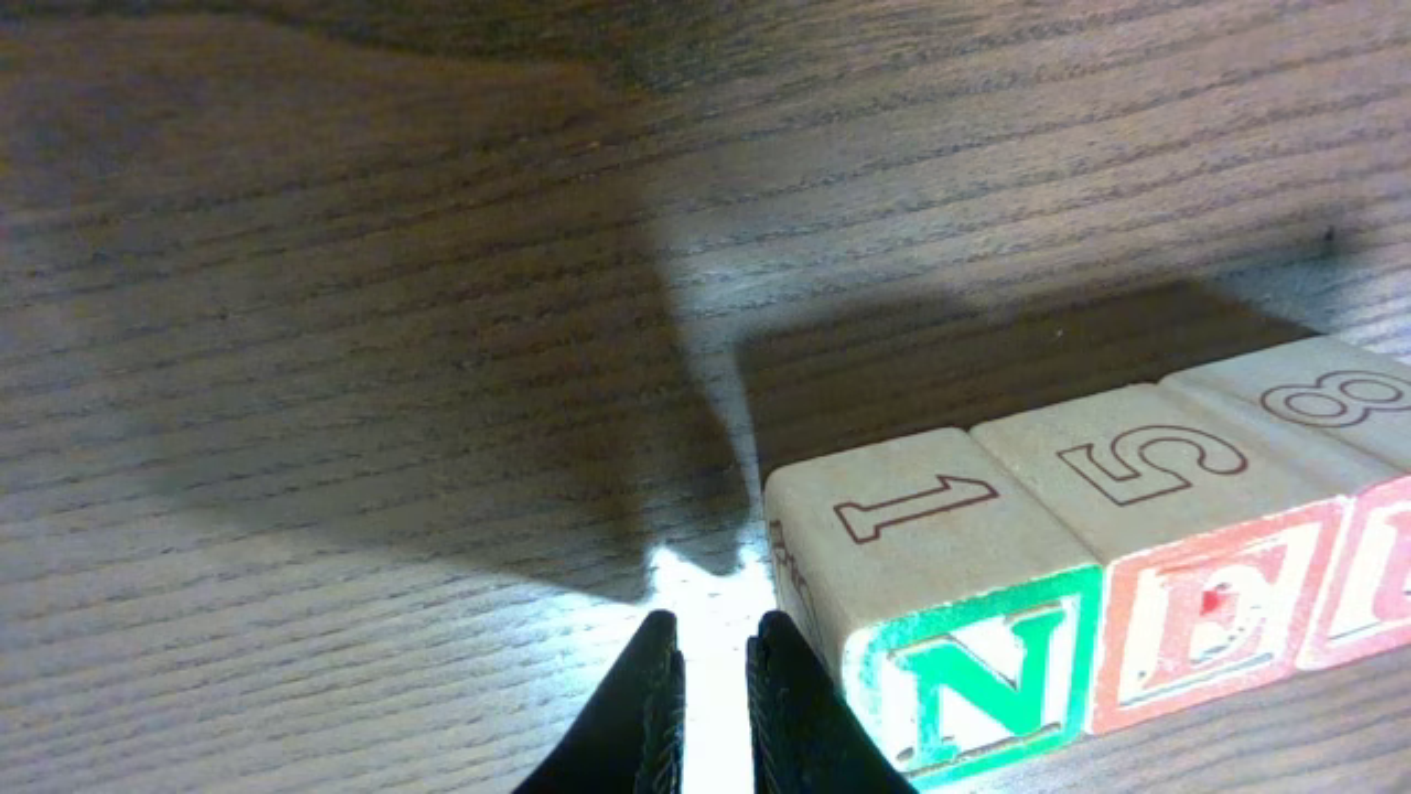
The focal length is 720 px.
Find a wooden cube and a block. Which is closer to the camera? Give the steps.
Wooden cube: at (1315, 384), depth ≈ 9.6 cm
Block: at (938, 581), depth ≈ 7.6 cm
Comparison: 7.6 < 9.6
Closer to the camera: block
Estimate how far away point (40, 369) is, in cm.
7.2
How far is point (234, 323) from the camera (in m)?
0.074
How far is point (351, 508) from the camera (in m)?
0.086
